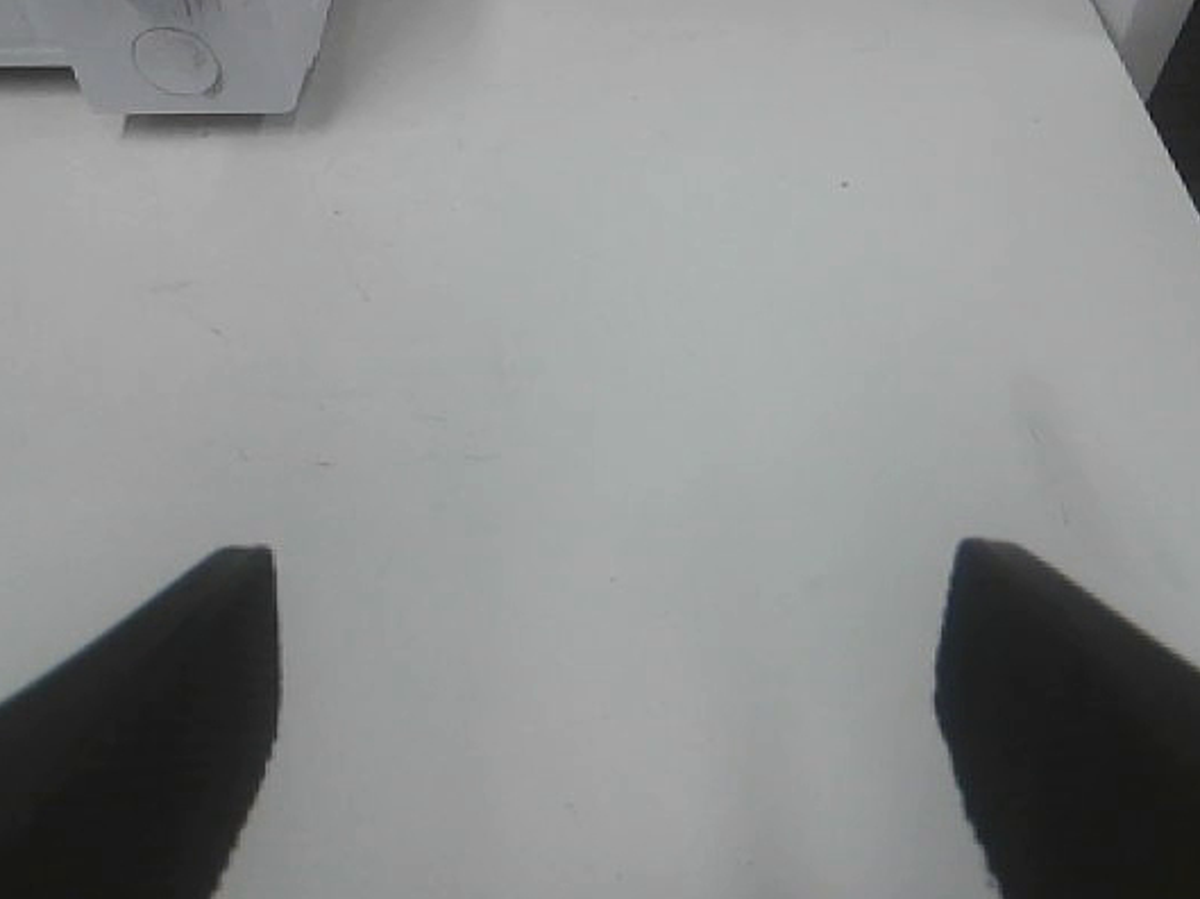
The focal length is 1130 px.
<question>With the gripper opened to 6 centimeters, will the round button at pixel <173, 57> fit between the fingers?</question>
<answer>Yes.</answer>
